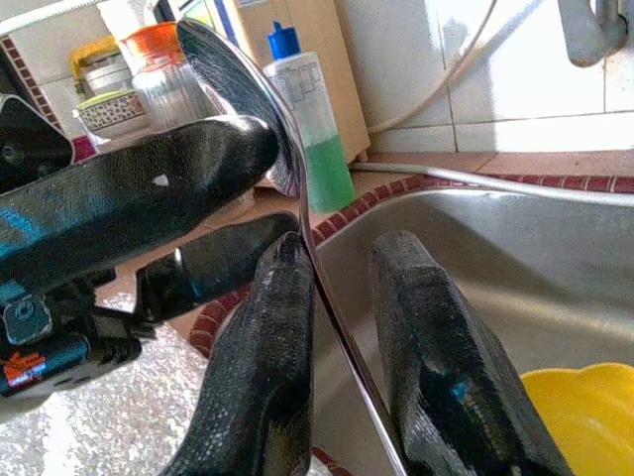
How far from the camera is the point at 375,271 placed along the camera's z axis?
93 mm

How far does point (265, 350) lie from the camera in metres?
0.061

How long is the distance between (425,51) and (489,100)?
0.322 ft

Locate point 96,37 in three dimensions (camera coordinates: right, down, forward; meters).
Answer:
(-0.480, -0.433, 0.861)

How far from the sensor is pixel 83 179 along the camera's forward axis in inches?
3.70

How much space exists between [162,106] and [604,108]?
503mm

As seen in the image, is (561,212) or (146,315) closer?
(146,315)

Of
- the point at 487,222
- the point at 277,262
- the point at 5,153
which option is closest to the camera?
the point at 277,262

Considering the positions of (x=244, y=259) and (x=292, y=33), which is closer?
(x=244, y=259)

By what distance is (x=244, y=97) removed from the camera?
12.0 centimetres

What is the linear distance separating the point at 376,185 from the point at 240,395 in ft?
1.465

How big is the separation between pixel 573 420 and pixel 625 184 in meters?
0.192

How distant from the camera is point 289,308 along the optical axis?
0.069m

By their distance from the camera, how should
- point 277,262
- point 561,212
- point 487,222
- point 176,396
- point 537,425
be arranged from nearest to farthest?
point 537,425, point 277,262, point 176,396, point 561,212, point 487,222

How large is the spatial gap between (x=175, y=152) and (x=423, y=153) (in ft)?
1.569

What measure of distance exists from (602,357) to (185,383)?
13.94 inches

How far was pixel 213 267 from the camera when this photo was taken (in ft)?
0.537

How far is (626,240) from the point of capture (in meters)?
0.327

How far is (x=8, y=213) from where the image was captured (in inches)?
3.56

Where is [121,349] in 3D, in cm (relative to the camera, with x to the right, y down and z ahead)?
(-6.4, 3.7, 12.9)

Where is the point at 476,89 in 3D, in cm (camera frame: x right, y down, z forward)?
(18.3, -16.6, 45.0)

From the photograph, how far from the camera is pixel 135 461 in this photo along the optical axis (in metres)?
0.213
